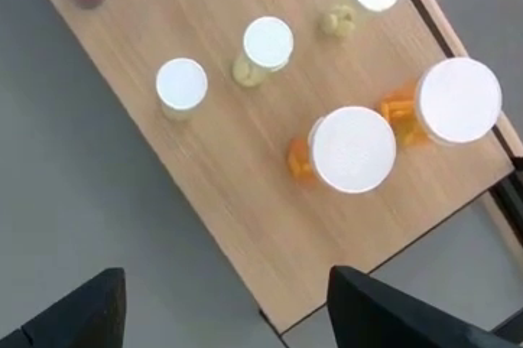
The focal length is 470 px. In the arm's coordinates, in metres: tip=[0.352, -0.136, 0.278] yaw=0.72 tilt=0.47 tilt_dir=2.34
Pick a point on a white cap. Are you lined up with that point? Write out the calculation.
White cap: pixel (458, 94)
Spot straight below the gripper: (214, 274)
Offset right in the image ~ 0.125 m
Offset up in the image ~ 0.097 m
Image right, in the arm's axes = (cos(yaw), sin(yaw)) = (cos(0.72), sin(0.72)) = (0.752, 0.659)
Image up, in the arm's axes = (-sin(yaw), cos(yaw)) = (-0.659, 0.752)
Move = offset right * image right + offset up * image up = 0.125 * (0.752, 0.659) + 0.097 * (-0.659, 0.752) = (0.030, 0.155) m
New position = tip + move = (0.352, -0.136) + (0.030, 0.155) = (0.382, 0.019) m
Distance to move = sqrt(0.030**2 + 0.155**2) = 0.158 m
Lined up (within 0.02 m)? 0.158 >= 0.02, so no
